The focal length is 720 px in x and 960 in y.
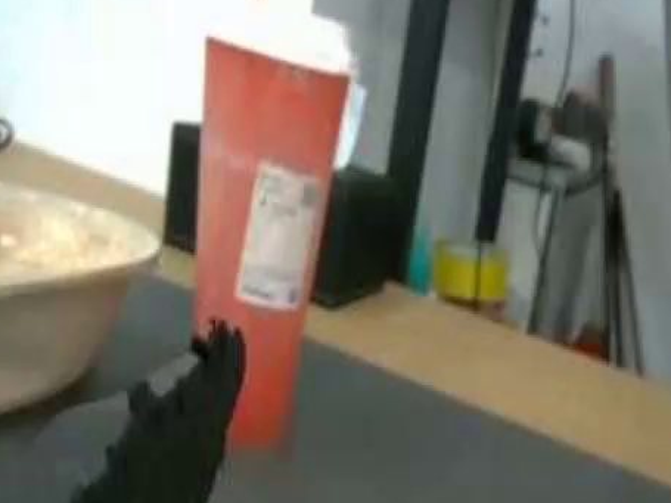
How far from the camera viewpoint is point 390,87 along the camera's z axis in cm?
106.3

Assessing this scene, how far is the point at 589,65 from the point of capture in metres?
2.467

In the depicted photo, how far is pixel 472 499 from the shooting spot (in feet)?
1.422

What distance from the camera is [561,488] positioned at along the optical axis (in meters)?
0.463

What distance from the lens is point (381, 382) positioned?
1.802ft

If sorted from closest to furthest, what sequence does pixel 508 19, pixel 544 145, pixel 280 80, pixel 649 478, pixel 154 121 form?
1. pixel 280 80
2. pixel 649 478
3. pixel 154 121
4. pixel 508 19
5. pixel 544 145

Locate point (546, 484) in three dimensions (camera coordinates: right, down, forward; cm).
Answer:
(14.2, 11.8, 46.4)

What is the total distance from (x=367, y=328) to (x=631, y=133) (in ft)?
6.671

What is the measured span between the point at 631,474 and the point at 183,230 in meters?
0.474

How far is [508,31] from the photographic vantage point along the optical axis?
53.99 inches

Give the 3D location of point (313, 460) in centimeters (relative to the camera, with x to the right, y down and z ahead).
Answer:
(-1.2, 9.5, 43.7)

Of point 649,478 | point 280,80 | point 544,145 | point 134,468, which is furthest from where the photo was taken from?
point 544,145

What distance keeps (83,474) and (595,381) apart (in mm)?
635

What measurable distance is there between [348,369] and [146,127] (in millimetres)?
497

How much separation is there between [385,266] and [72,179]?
398 millimetres

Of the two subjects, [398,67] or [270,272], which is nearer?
[270,272]

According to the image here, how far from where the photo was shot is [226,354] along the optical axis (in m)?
0.123

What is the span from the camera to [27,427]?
419 millimetres

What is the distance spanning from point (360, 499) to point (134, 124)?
2.127ft

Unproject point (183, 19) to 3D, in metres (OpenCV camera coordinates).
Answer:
(-0.170, -0.201, 0.921)

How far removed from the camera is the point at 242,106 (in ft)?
1.261

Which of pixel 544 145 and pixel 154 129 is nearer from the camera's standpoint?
pixel 154 129

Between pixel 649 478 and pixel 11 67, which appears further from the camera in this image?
pixel 11 67
